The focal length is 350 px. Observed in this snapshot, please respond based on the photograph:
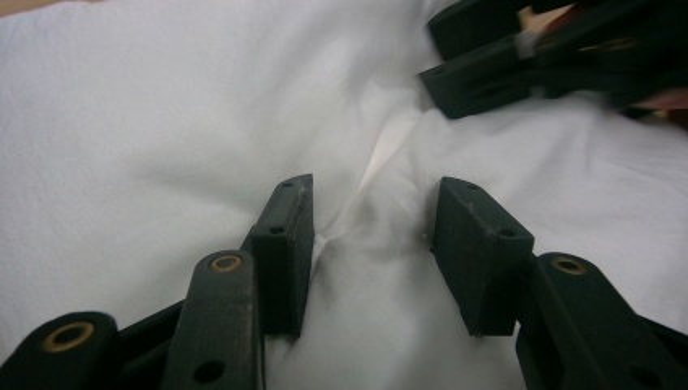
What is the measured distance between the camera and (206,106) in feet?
0.419

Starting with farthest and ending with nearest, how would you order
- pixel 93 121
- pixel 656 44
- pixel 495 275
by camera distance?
pixel 93 121 → pixel 656 44 → pixel 495 275

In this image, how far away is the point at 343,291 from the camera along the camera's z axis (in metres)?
0.100

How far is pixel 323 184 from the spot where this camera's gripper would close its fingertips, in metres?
0.022

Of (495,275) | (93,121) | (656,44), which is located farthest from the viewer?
(93,121)

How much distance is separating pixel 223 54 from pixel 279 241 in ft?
0.311

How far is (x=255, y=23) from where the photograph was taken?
0.462 feet

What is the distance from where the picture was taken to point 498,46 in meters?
0.127

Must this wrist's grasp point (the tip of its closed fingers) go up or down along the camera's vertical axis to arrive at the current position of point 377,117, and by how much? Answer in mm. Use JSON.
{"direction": "up", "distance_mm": 38}

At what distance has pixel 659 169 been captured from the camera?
0.447 feet

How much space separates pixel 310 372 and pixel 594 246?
9.6 cm

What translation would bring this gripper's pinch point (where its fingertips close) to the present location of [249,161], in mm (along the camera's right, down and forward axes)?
(-43, -19, 9)

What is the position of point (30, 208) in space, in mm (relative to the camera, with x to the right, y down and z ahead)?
(-103, 4, 115)

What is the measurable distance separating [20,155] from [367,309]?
0.132 m

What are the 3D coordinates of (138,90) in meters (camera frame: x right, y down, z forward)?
(-0.078, -0.040, 0.132)

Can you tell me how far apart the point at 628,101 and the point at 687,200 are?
0.160 ft

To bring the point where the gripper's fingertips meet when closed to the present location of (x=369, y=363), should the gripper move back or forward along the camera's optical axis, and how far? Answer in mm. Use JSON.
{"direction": "back", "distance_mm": 24}

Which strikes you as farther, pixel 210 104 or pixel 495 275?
pixel 210 104

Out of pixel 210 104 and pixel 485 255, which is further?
pixel 210 104

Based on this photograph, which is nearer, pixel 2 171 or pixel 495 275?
pixel 495 275

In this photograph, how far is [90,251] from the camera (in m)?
0.107

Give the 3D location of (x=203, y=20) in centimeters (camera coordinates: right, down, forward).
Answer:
(-5.8, -7.2, 14.4)

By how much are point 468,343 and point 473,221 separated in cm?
3.4

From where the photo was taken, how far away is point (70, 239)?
0.109 m

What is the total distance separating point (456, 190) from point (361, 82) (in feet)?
0.234

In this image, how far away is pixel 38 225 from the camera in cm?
11.2

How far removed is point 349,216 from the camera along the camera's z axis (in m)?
0.121
